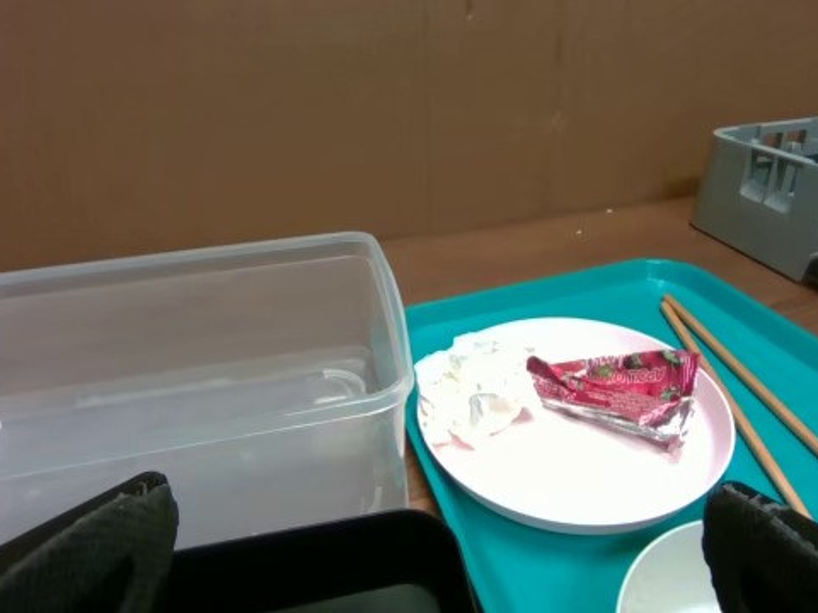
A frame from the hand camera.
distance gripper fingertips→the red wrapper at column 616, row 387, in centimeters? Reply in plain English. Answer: 25.9 centimetres in a straight line.
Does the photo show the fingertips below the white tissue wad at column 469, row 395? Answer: Yes.
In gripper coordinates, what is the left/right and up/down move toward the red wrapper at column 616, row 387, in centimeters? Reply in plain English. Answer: Aligning the claw with the red wrapper at column 616, row 387 in the end effector's frame takes 10.4 centimetres to the right and 11.6 centimetres down.
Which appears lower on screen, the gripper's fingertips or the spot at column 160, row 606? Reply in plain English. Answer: In the picture, the spot at column 160, row 606 appears lower than the gripper's fingertips.
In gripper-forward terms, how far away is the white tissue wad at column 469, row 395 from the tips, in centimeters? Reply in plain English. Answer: Looks like 22.6 centimetres.
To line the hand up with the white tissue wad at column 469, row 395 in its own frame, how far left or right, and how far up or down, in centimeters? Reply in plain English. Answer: It's 1.7 centimetres to the right and 13.6 centimetres down.
